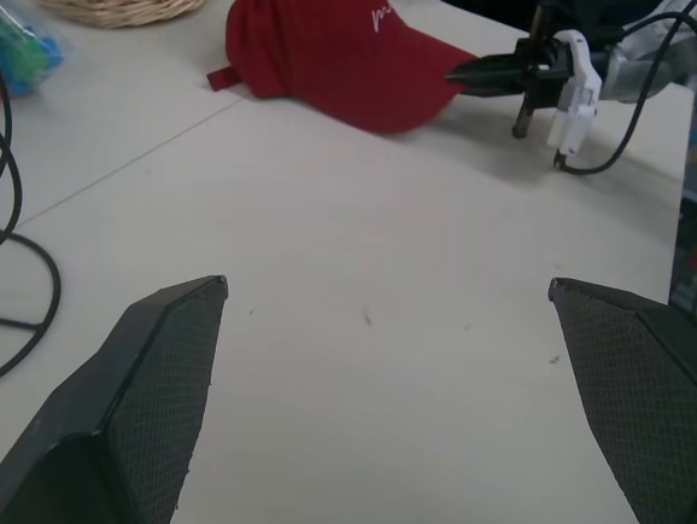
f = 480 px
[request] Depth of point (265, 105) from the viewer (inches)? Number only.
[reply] 16.9
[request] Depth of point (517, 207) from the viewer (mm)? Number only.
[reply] 378
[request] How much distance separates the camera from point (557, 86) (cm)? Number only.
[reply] 39.4
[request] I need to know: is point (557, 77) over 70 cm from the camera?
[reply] No
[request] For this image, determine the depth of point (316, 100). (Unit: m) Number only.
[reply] 0.429
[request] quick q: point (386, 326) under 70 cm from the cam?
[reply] Yes
